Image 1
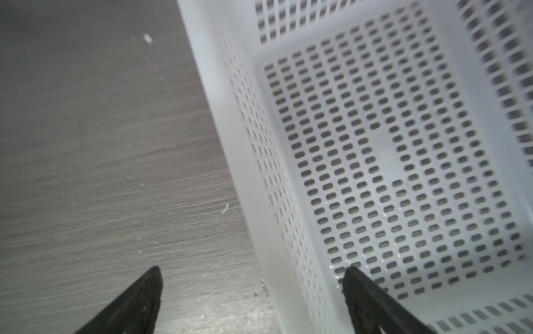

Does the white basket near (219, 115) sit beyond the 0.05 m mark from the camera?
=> yes
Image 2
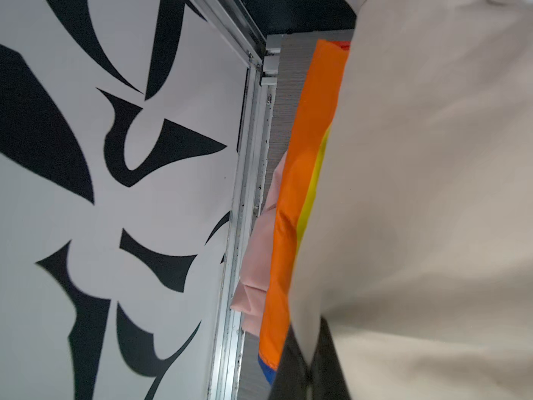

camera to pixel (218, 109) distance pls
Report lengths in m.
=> about 0.364 m
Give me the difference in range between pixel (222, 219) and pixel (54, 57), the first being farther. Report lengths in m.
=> about 0.196 m
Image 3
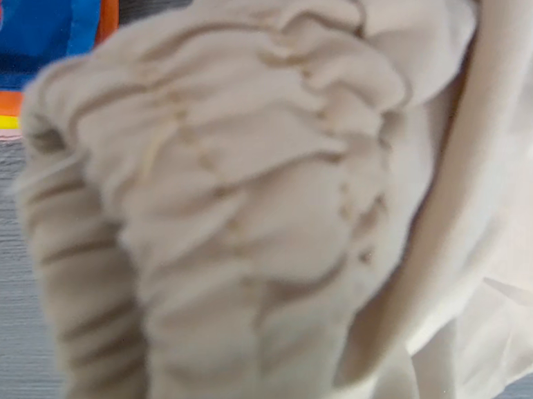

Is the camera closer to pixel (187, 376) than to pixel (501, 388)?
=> yes
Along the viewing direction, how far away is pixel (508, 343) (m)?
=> about 0.276 m
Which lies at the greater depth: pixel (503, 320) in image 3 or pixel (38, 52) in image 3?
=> pixel (503, 320) in image 3
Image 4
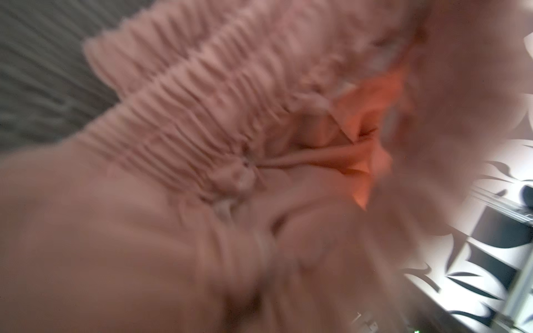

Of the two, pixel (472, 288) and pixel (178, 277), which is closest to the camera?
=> pixel (178, 277)
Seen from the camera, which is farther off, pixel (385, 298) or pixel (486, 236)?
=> pixel (486, 236)
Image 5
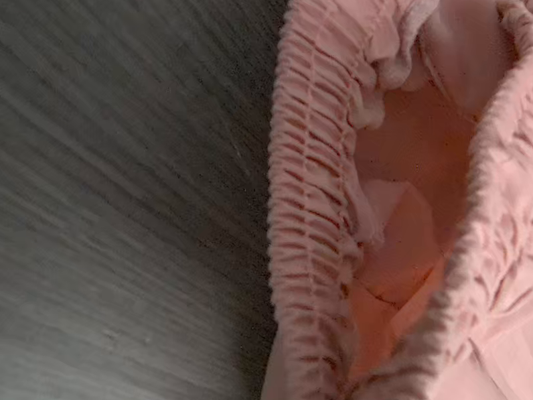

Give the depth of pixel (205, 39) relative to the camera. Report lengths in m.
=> about 0.134 m
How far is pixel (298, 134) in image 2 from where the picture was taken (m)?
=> about 0.207 m
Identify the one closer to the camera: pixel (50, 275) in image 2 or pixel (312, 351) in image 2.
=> pixel (312, 351) in image 2
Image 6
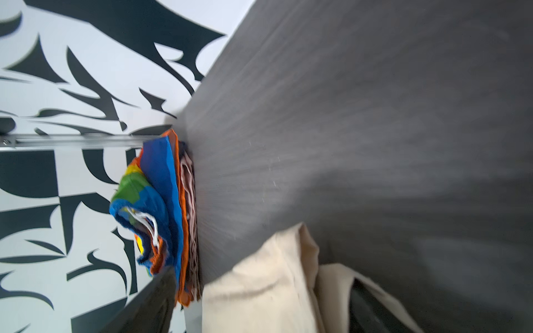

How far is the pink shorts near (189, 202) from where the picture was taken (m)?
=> about 0.368 m
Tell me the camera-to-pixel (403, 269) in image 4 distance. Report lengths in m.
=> about 0.097 m
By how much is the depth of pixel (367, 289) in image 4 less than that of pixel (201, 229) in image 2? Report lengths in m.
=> 0.272 m
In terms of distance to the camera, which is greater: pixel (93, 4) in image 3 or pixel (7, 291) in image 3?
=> pixel (7, 291) in image 3
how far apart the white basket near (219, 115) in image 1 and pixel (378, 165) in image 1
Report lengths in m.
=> about 0.167 m
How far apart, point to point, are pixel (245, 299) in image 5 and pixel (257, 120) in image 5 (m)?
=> about 0.055 m
